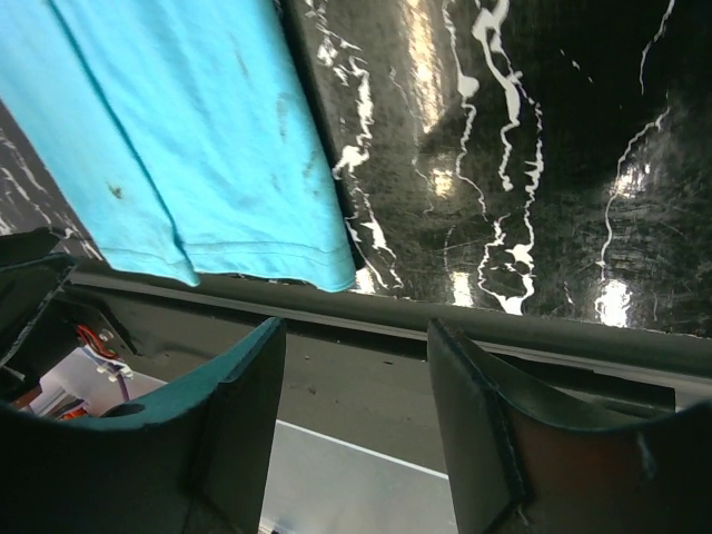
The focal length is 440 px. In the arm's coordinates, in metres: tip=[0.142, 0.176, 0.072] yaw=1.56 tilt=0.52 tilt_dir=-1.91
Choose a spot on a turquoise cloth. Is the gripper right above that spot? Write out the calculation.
Turquoise cloth: pixel (161, 110)
Where the gripper would land: (425, 232)
Gap right in the picture ≈ -0.136 m
Gap up in the picture ≈ 0.036 m
Picture right, in the arm's axes = (cos(yaw), sin(yaw)) = (cos(1.56), sin(1.56)) = (0.011, 1.000)
Picture up, in the arm's axes = (-sin(yaw), cos(yaw)) = (-1.000, 0.011)
Move = gap right · picture right + gap up · picture up = -0.136 · (0.011, 1.000) + 0.036 · (-1.000, 0.011) = (-0.037, -0.136) m
Goal = tip + move = (0.142, 0.176) + (-0.037, -0.136) = (0.105, 0.040) m
Distance to move = √((-0.037)² + (-0.136)²) = 0.141 m
Lined up (within 0.02 m)? 0.141 ≥ 0.02, so no
